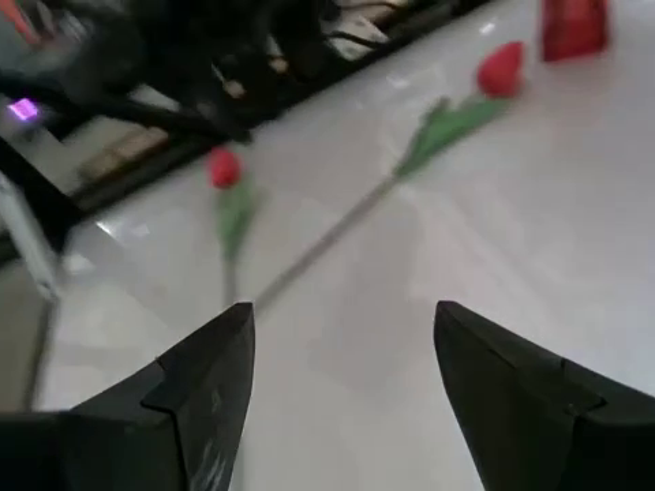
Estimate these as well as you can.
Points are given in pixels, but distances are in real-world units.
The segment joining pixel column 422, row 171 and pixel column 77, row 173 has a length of 496 mm.
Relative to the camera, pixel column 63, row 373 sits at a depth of 377 mm.
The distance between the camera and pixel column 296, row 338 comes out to 313 mm.
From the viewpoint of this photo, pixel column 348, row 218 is 368 mm away.
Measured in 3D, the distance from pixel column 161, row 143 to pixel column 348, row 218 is 316 mm.
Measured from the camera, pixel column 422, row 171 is 372 mm away.
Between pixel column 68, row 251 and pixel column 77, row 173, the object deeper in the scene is pixel column 77, row 173.
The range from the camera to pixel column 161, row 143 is 555 mm.
